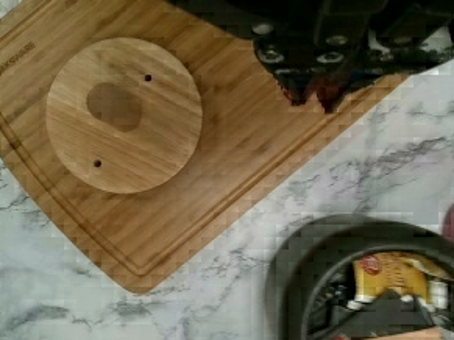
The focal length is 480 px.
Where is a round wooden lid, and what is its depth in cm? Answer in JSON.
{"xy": [124, 100], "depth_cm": 44.0}
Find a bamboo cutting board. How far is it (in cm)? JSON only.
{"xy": [141, 226], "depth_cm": 46.1}
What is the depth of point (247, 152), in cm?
46.4
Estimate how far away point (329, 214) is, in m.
0.480
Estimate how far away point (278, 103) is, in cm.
46.6
